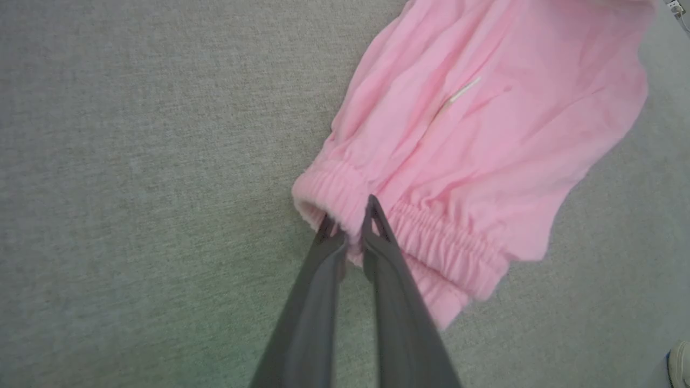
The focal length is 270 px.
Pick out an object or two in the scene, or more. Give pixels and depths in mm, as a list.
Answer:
- waistband (432, 242): 120 mm

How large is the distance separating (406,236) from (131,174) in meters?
0.12

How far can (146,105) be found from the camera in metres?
0.12

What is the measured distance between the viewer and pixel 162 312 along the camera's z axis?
0.334ft

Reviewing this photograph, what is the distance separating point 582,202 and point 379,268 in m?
0.19

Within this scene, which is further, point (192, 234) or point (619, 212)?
point (619, 212)

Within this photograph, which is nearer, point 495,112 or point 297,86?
point 297,86

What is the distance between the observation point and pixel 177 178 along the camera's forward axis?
114 millimetres

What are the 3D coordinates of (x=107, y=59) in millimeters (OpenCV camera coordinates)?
(-111, -59, 119)

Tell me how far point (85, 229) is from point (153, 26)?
0.10m

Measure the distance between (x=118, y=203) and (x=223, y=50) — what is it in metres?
0.09

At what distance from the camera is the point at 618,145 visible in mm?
201

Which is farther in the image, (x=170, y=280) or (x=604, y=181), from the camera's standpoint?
(x=604, y=181)

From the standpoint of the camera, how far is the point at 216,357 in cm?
10.4

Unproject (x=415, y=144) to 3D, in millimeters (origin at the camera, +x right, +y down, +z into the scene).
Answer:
(38, -21, 138)

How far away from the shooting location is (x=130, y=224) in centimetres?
10.5

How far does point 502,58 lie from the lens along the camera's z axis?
17.8 centimetres

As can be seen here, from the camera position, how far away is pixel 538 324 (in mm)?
150
